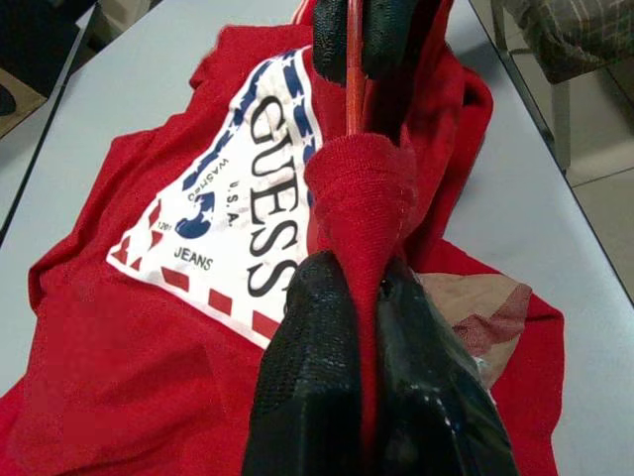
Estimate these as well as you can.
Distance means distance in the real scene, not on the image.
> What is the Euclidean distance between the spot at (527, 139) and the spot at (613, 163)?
86 cm
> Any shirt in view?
Yes
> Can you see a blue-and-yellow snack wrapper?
No
